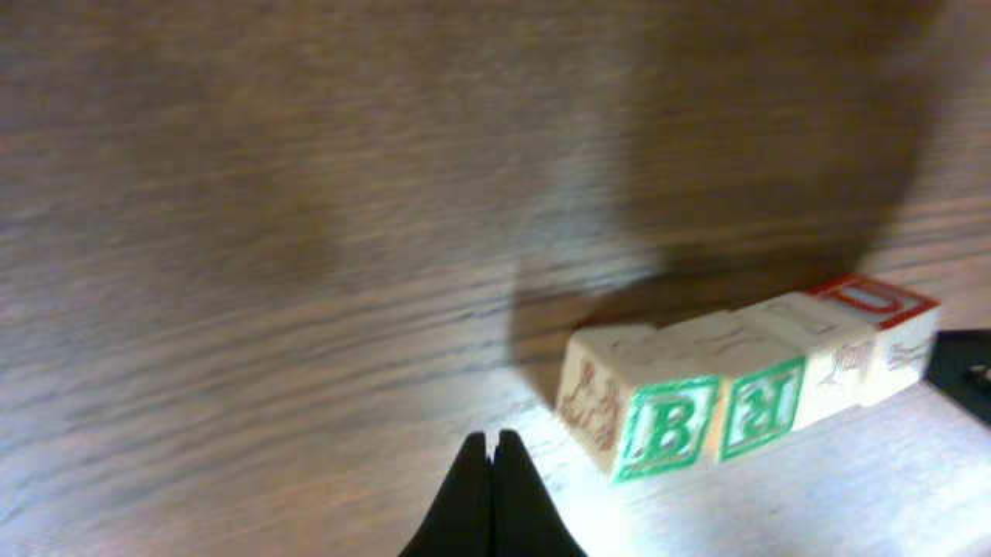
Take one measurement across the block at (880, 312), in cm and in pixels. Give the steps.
True size ≈ 4.0 cm
Edge pixels: (862, 275), (914, 382)
Size in the image = √((914 − 862)² + (382 − 275)²) = 119 px
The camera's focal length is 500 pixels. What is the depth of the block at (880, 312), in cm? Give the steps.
Depth = focal length × true size ÷ size in the image = 500 × 4.0 ÷ 119 = 16.8 cm
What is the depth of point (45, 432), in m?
0.102
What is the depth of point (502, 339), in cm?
13.8
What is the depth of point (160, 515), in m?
0.118
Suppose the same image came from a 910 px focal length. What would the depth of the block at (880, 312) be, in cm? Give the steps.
Depth = focal length × true size ÷ size in the image = 910 × 4.0 ÷ 119 = 30.6 cm
